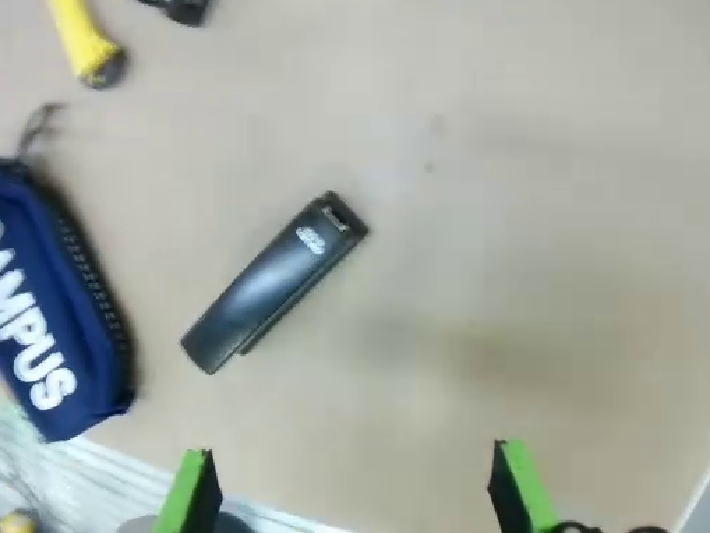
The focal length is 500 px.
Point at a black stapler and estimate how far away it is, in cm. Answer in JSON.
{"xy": [321, 235], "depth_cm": 24.2}
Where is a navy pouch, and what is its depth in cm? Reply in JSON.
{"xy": [14, 253], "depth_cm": 31.6}
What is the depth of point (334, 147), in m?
0.26
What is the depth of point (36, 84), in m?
0.32
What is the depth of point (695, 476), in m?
0.25
